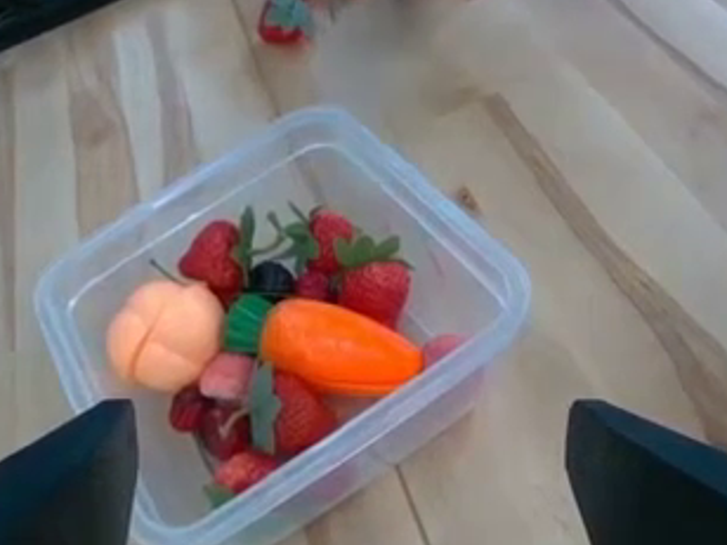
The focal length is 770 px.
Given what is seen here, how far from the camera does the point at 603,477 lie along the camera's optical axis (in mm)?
99

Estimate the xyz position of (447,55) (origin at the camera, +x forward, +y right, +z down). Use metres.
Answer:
(0.485, 0.051, -0.134)

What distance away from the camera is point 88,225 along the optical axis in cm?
46.3

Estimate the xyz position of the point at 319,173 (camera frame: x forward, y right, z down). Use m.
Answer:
(0.382, -0.022, -0.049)

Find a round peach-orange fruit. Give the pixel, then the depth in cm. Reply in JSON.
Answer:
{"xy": [161, 329], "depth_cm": 33.5}

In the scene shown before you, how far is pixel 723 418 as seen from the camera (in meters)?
0.30

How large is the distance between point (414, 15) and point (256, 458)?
1.112 ft

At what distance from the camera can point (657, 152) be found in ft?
1.30

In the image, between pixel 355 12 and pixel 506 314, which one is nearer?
pixel 506 314

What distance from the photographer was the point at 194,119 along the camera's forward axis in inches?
19.96

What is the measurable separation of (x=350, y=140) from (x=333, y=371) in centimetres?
11.0

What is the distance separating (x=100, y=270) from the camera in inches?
13.87

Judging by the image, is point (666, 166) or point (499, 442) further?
point (666, 166)

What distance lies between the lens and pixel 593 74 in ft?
1.45

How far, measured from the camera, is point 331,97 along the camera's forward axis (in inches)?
19.14

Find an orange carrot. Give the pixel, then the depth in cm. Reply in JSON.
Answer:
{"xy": [341, 347], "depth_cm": 31.8}

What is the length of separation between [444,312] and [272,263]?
0.270 ft

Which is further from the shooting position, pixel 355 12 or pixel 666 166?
pixel 355 12

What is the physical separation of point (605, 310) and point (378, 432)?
136 mm
